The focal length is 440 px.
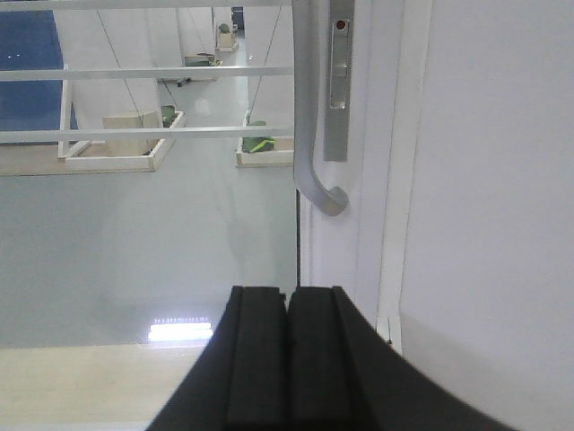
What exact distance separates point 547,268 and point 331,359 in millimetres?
631

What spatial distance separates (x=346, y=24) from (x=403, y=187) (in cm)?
19.9

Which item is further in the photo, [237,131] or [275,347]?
[237,131]

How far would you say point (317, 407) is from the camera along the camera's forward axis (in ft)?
0.256

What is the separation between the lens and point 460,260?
0.608 metres

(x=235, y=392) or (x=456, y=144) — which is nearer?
(x=235, y=392)

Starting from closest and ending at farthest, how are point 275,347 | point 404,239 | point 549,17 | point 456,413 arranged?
point 456,413, point 275,347, point 549,17, point 404,239

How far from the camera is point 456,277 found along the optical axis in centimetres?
60.9

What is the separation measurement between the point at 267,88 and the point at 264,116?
33 mm

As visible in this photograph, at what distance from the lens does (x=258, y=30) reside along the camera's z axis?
0.501m

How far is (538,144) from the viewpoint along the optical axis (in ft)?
1.767

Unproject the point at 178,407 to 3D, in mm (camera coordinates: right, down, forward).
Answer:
(-18, 34, 74)

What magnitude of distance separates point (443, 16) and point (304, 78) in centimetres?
16.2

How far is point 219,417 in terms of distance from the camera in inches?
2.86

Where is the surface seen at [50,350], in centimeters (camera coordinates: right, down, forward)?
(-69.5, 44.8, 132.8)

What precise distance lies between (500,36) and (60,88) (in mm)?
480

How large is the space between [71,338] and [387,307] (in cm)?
107.2

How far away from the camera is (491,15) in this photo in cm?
47.2

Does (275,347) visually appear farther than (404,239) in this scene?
No

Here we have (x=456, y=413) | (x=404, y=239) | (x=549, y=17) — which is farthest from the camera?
(x=404, y=239)

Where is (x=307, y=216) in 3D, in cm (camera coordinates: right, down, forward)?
(2.7, 2.4, 59.0)

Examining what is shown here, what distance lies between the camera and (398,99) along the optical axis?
1.614ft

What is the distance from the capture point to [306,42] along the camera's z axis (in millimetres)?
433
